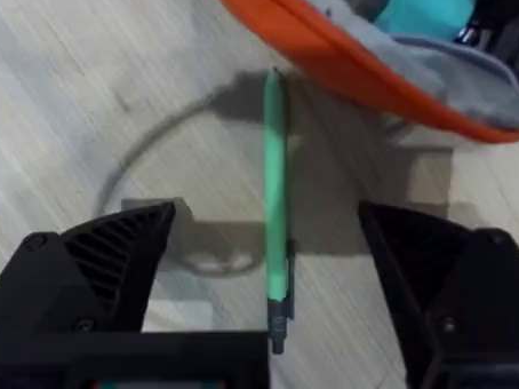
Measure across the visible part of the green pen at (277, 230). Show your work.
Actual span ≈ 14.6 cm
Edges: (272, 69), (281, 352)
Span in the image = √((281 − 272)² + (352 − 69)²) = 283 px
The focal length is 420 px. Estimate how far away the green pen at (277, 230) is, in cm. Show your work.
Depth = focal length × actual span / span in the image = 420 × 14.6 / 283 = 21.7 cm
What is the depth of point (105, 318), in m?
0.112
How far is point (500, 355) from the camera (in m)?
0.101
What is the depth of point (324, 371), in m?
0.237
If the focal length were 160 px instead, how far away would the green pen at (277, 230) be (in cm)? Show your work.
Depth = focal length × actual span / span in the image = 160 × 14.6 / 283 = 8.3 cm
